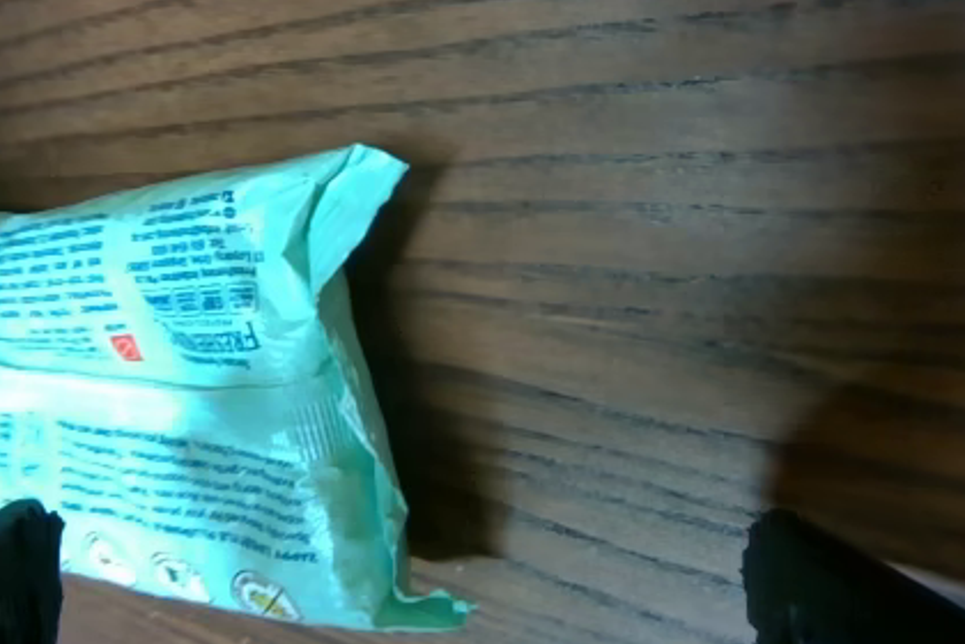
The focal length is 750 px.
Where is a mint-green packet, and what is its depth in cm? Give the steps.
Position in the image: (136, 318)
Opposite edges: (150, 186), (205, 604)
Size in the image = sqrt((205 - 150)^2 + (604 - 186)^2) = 422 px
Real size: about 6.9 cm
Distance from the camera = focal length * real size / size in the image = 750 * 6.9 / 422 = 12.3 cm
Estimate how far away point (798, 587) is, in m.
0.086
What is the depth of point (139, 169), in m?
0.139
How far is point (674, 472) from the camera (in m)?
0.106
